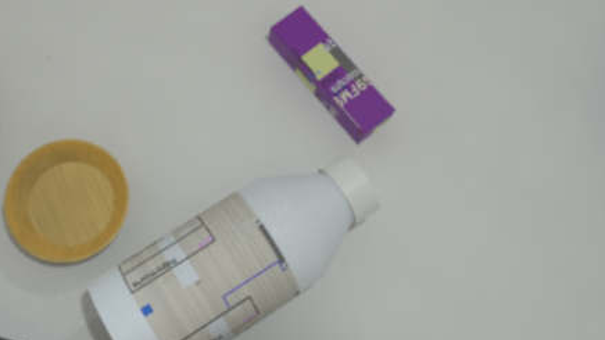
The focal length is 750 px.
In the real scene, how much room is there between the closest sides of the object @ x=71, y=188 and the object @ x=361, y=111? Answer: About 10 cm
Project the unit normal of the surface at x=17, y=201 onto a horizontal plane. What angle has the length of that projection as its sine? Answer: About 52°
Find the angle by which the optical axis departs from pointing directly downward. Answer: About 15°
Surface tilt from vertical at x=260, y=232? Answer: About 86°
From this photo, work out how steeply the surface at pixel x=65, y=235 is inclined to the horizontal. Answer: About 0°
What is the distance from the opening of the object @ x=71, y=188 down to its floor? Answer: About 1 cm
